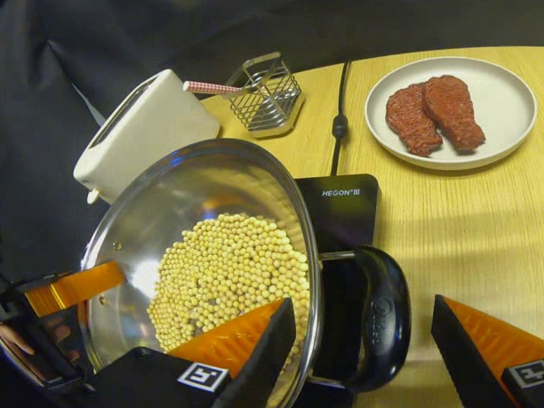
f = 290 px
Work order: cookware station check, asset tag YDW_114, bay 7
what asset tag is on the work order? YDW_114
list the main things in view pot of soybeans, cooktop, toaster, wire basket, plate of steaks, gripper fingers
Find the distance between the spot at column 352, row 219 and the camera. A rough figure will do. 21 cm
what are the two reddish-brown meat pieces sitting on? a white plate
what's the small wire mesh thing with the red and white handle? a frying basket
